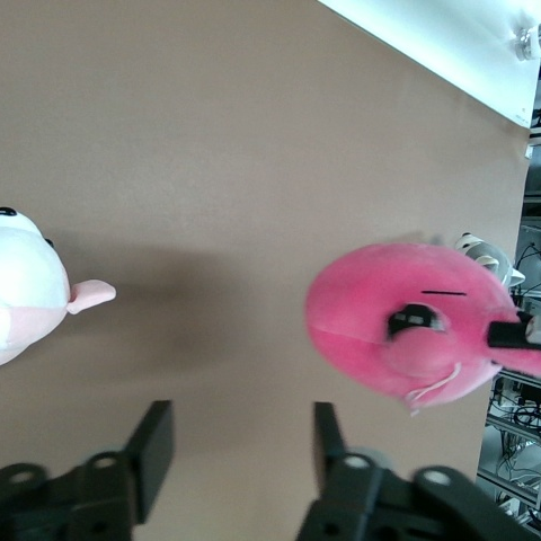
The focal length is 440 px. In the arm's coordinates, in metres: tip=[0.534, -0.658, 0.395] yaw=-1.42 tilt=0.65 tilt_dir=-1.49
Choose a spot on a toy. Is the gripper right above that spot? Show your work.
Toy: at (411, 326)
Going straight down, the gripper lands at: (43, 297)
Offset right in the image ≈ 0.208 m
Offset up in the image ≈ -0.004 m
Image right, in the arm's axes = (cos(yaw), sin(yaw)) = (cos(-1.42), sin(-1.42)) = (0.150, -0.989)
Image up, in the arm's axes = (-sin(yaw), cos(yaw)) = (0.989, 0.150)
Move = offset right * image right + offset up * image up = 0.208 * (0.150, -0.989) + (-0.004) * (0.989, 0.150) = (0.027, -0.206) m
Goal = tip + move = (0.534, -0.658) + (0.027, -0.206) = (0.561, -0.864) m
Distance to move = sqrt(0.027^2 + (-0.206)^2) = 0.208 m
Lined up (within 0.02 m)? 0.208 >= 0.02, so no
